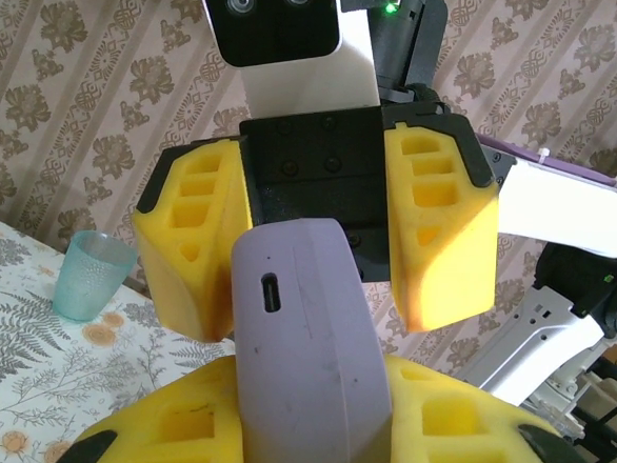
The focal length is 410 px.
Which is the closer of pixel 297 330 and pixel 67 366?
pixel 297 330

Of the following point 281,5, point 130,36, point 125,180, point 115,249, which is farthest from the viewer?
point 125,180

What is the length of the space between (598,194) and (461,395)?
321 millimetres

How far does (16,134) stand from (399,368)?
2.439 feet

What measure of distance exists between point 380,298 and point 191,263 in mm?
664

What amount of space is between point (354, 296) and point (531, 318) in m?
0.397

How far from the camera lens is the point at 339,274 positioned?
3.01 inches

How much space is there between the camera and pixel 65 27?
594 mm

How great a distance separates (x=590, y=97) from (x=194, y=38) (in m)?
0.635

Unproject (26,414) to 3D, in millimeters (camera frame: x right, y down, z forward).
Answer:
(-255, 166, 368)

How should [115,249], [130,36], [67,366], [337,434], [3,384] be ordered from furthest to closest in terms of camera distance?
[130,36] > [115,249] > [67,366] > [3,384] > [337,434]

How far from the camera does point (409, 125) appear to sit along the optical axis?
0.130 m

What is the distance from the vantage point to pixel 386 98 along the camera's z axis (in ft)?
0.703

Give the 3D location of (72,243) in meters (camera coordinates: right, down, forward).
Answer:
(-0.275, 0.014, 0.474)

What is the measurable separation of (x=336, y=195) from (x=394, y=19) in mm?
103

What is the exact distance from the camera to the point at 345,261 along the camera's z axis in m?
0.079

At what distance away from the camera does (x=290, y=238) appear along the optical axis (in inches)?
3.24

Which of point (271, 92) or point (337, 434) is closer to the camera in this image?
point (337, 434)

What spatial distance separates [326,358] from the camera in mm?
66

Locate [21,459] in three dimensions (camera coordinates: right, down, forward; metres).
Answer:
(-0.235, 0.187, 0.333)

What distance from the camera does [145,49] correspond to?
1.993ft

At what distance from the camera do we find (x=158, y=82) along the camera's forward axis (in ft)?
2.032

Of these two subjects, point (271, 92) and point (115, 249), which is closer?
point (271, 92)
